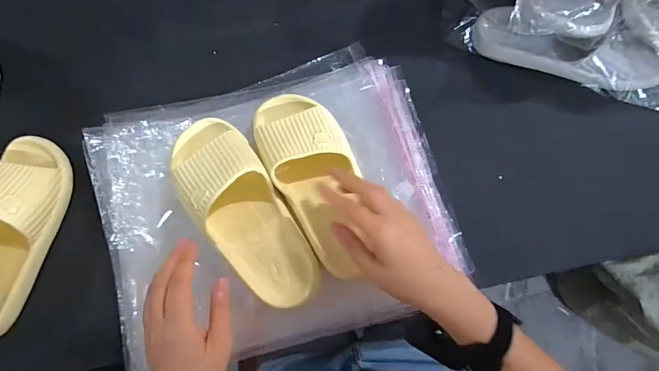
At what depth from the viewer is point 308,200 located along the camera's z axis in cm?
39.1

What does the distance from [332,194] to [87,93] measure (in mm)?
436

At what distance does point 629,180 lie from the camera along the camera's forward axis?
86.3cm

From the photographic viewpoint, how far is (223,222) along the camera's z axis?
38.7 cm

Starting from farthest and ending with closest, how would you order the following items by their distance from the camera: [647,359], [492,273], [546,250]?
[647,359] > [492,273] > [546,250]

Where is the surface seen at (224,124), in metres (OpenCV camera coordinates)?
(-0.136, -0.078, 0.421)

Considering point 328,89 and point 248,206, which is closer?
point 248,206

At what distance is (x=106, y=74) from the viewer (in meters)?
0.510

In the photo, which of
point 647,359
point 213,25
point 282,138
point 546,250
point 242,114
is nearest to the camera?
point 282,138

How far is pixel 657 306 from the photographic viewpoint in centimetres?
69.0

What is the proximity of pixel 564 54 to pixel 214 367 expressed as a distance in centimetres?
56.6

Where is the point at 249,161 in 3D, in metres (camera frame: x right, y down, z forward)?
(-0.090, -0.027, 0.365)

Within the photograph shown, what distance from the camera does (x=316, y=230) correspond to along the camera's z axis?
37.9cm

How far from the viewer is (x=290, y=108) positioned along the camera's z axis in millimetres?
427

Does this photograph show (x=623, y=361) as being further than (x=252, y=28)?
Yes

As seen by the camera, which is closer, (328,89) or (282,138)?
(282,138)

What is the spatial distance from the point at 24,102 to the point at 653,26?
829 mm

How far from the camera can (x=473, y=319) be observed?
0.290m

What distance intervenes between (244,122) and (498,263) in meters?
0.655

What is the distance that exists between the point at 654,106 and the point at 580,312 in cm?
88.8

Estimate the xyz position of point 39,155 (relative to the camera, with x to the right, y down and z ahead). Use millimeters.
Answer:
(-388, -40, 435)

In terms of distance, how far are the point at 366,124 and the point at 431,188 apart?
11.9 centimetres

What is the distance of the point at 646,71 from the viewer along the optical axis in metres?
0.421
